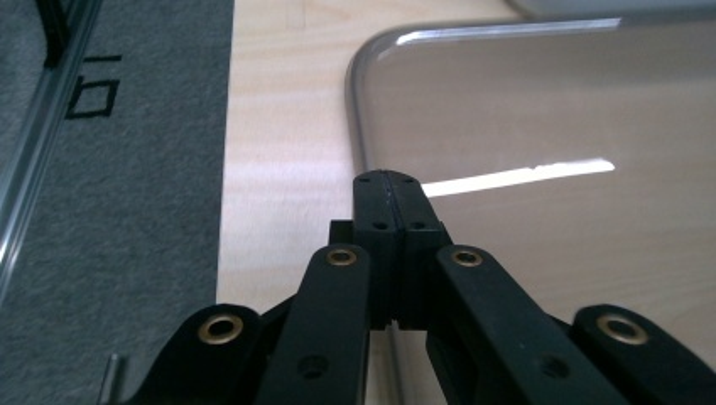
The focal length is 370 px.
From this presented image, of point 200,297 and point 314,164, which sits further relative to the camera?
point 200,297

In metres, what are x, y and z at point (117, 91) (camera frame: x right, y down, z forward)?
(-0.674, -0.311, 1.020)

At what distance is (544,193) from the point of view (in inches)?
5.92

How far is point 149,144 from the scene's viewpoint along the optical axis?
0.949m

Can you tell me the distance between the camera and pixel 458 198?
0.149 metres

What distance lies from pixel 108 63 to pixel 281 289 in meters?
1.244

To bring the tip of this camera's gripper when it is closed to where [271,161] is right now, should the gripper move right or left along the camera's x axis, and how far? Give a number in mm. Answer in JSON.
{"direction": "left", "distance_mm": 46}

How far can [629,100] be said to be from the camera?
17.1 centimetres

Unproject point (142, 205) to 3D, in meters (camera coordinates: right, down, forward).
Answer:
(-0.519, 0.005, 0.879)

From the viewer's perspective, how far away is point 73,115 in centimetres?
98.7

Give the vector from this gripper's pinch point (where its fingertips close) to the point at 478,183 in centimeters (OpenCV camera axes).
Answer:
(4.0, -1.0, 4.0)

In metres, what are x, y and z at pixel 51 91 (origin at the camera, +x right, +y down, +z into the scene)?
(-0.863, -0.312, 1.024)

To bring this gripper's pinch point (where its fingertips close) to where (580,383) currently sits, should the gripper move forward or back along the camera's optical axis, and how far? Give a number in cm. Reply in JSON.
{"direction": "back", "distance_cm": 6.6}

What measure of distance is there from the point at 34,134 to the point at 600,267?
1.254 metres

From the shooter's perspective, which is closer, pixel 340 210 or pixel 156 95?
pixel 340 210

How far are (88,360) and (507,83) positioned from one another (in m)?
0.916

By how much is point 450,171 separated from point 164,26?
127.7cm

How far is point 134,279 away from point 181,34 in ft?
2.463

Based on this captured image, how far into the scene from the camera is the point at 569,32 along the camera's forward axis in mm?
188

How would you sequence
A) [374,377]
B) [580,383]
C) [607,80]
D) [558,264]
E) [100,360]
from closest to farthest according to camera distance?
[580,383] → [374,377] → [558,264] → [607,80] → [100,360]

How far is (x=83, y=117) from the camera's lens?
985 millimetres

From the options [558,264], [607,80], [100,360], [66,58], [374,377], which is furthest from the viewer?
[66,58]

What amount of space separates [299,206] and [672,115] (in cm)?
17.5

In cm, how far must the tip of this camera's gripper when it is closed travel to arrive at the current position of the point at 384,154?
5.0

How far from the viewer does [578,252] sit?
0.461ft

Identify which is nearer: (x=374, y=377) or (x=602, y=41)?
(x=374, y=377)

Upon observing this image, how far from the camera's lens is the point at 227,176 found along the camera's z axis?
0.151 metres
